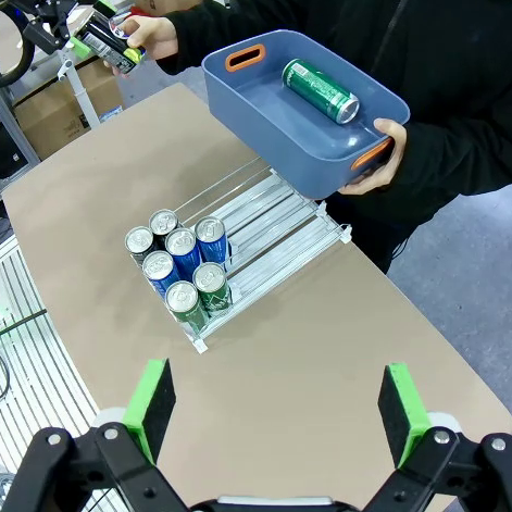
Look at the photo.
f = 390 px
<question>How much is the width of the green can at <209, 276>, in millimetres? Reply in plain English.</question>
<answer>My estimate is 46 millimetres.</answer>
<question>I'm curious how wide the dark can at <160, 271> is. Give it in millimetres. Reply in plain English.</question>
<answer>Roughly 49 millimetres.</answer>
